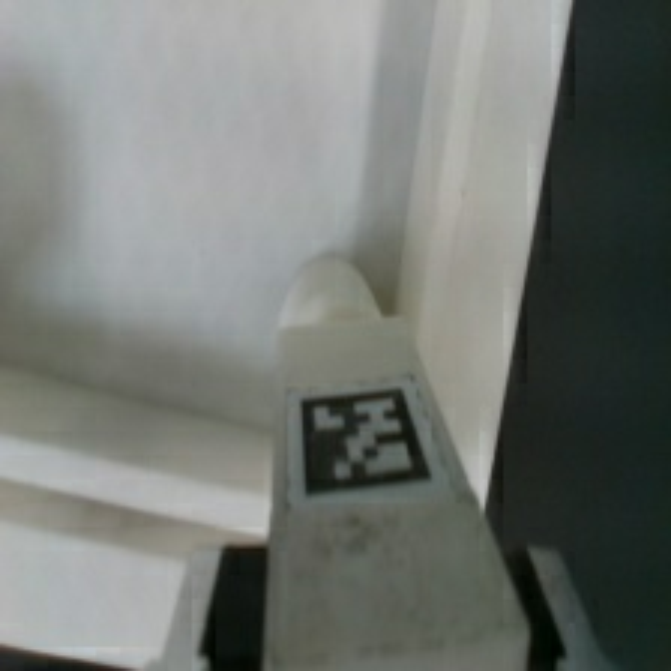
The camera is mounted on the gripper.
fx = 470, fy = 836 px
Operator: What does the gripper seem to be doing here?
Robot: Reaching into a pale, raised-edge corner
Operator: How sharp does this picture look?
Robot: It looks rather soft and blurry, with little fine detail.
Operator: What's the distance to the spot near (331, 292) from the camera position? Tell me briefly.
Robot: The spot near (331, 292) sits about 12.7 centimeters away.
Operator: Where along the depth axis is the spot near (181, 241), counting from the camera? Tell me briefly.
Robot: 13.9 centimeters, roughly.
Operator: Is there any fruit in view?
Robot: No, there isn't any fruit in view.
